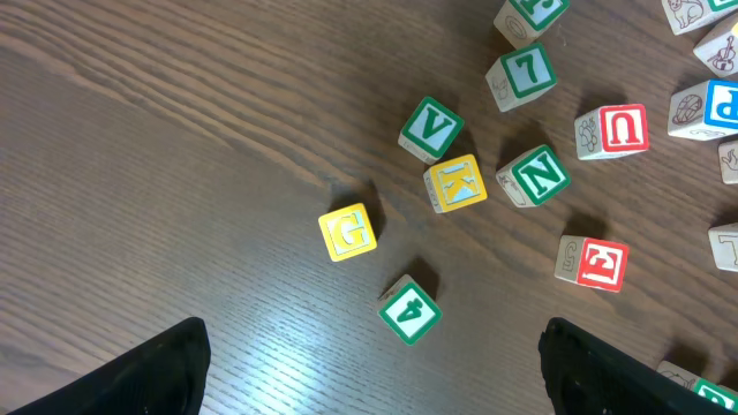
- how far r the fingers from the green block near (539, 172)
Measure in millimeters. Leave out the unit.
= 185
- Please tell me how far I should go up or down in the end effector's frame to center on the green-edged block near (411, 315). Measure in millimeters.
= 90 down
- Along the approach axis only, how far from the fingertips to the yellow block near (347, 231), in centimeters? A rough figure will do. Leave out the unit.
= 13
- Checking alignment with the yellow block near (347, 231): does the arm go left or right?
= left
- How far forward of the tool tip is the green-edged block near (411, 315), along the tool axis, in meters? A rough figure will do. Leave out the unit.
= 0.11
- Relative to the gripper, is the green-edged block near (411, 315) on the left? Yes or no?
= no
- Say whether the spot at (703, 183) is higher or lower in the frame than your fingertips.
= higher
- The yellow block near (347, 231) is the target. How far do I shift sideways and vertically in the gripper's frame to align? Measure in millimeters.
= 15 left and 44 down
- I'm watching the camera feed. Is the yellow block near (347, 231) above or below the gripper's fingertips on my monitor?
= above
